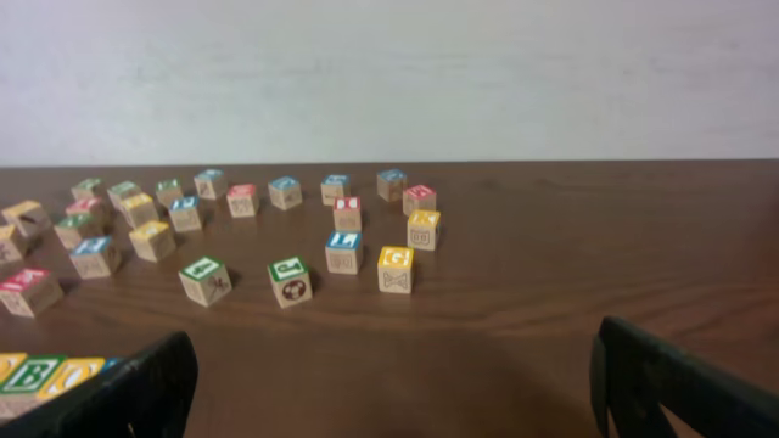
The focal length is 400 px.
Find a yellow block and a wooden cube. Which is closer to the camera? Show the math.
Yellow block: pixel (77, 370), depth ≈ 26.4 cm
Wooden cube: pixel (290, 281), depth ≈ 34.1 cm
Comparison: 26.4 < 34.1
Answer: yellow block
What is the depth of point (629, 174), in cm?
54.9
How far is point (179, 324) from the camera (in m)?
0.338
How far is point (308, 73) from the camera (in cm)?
56.6
